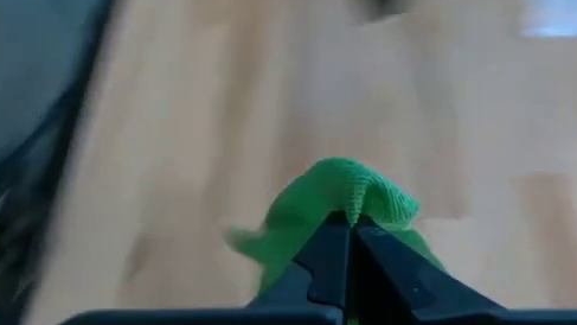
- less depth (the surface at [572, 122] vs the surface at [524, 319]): The surface at [524, 319]
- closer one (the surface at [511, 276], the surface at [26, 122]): The surface at [511, 276]
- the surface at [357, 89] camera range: 29.7 centimetres
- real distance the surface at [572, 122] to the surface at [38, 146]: 39.0 centimetres
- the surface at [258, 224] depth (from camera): 25.3 centimetres
